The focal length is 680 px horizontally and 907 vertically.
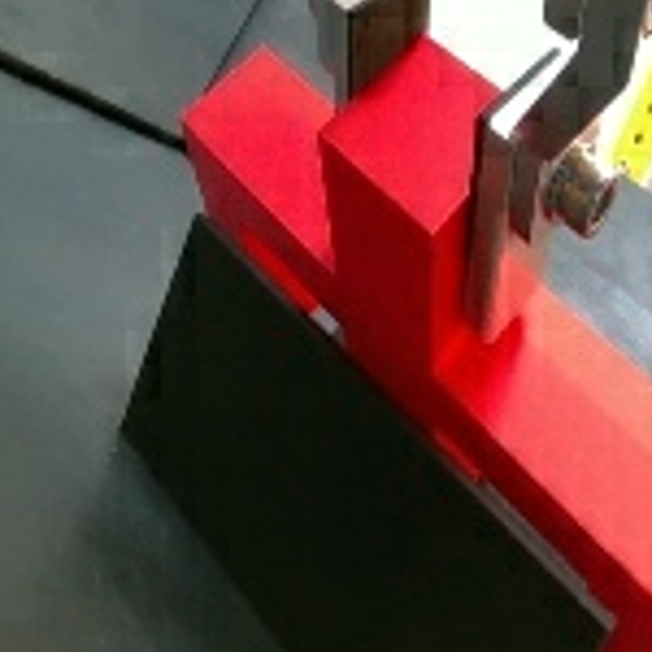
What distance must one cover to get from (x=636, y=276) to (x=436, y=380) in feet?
1.060

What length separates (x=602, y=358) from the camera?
0.143 meters

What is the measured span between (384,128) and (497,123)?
0.027 metres

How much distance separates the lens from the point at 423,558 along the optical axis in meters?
0.131

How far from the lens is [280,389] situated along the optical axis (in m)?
0.154

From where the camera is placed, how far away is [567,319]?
5.81 inches

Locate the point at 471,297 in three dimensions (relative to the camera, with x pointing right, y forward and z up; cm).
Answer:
(2.8, 13.1, 0.4)

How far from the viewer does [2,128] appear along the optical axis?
0.331 metres

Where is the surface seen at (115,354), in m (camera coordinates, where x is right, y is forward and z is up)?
(-0.064, 0.216, -0.007)

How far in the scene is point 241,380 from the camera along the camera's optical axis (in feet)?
0.527

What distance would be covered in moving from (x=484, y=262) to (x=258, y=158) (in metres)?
0.079

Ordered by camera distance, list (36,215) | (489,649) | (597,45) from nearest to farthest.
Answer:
(597,45)
(489,649)
(36,215)

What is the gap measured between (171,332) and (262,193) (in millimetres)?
35

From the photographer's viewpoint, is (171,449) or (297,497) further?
(171,449)

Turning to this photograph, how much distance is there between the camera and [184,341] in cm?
17.2

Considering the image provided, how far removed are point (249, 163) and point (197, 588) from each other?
8.2cm

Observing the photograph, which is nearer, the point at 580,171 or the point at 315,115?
the point at 580,171

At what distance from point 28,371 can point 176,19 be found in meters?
0.384

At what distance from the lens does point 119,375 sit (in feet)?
0.678

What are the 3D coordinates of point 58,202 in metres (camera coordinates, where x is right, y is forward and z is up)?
(-0.110, 0.294, 0.038)

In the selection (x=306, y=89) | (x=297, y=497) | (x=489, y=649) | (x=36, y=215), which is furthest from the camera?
(x=36, y=215)

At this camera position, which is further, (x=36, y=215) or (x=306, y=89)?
(x=36, y=215)

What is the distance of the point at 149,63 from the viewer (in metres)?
0.497
